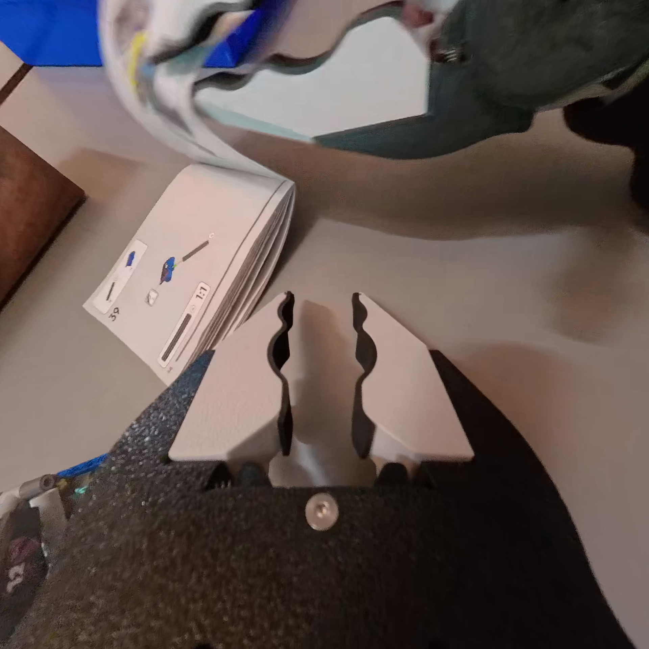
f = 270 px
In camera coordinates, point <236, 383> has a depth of 82 mm.
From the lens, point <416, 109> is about 89 mm away.
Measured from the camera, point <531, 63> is 74 mm away.
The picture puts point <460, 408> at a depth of 75 mm.
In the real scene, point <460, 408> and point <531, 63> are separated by 96 mm, point to point.
